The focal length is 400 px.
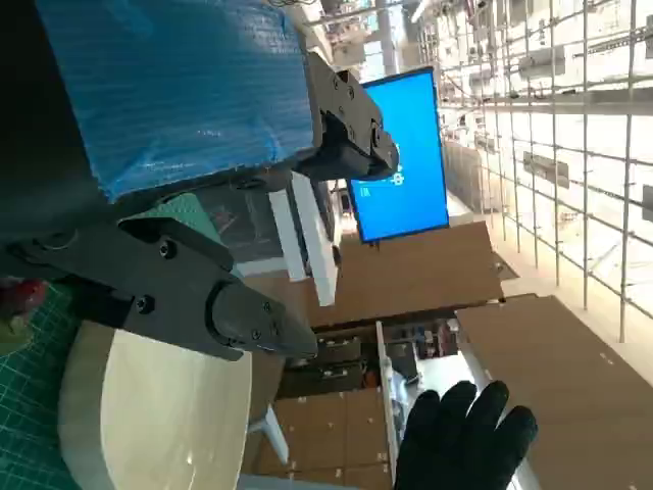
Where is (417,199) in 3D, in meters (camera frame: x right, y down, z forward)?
(0.355, -0.184, 1.535)

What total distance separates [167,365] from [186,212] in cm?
19.4

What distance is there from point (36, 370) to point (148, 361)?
120mm

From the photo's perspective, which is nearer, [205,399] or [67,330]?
[67,330]

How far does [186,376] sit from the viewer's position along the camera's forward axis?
422 mm

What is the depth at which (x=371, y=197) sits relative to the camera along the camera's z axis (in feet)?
5.081

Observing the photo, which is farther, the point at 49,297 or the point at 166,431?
the point at 166,431

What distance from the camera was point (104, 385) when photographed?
0.248m

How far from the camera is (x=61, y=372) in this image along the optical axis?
26.5cm

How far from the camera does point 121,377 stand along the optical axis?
321mm

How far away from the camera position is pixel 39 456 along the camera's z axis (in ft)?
0.779

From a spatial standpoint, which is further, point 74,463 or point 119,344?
point 119,344

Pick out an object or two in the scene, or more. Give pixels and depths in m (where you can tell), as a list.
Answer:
- plate (154, 409): 0.357 m
- grapes (20, 296)

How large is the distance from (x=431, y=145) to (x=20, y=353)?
1.399 m

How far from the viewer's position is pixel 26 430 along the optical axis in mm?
233

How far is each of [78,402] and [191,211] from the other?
0.999ft

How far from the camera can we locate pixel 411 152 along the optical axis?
4.771 ft

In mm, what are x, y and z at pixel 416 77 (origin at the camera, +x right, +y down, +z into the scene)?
(310, -577, 1348)
